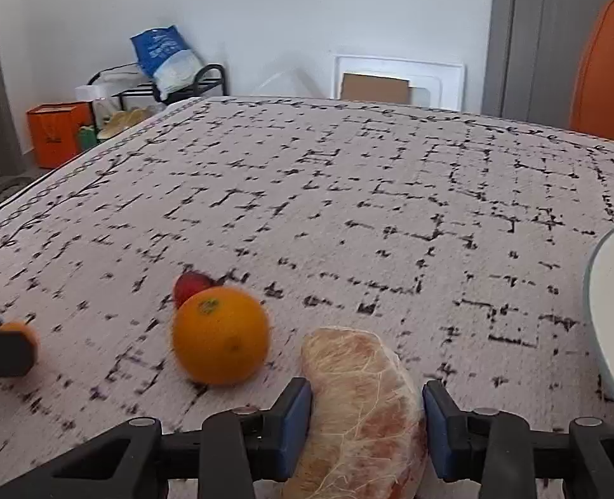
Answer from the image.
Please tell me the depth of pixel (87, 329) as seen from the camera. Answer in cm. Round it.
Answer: The depth is 21 centimeters.
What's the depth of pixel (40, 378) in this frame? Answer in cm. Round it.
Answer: Maybe 18 centimeters.
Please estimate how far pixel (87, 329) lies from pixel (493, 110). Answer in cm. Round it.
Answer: I get 159 centimeters.
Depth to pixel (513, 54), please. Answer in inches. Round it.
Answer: 54 inches.
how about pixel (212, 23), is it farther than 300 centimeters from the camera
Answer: no
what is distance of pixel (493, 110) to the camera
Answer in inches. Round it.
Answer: I'd estimate 59 inches.
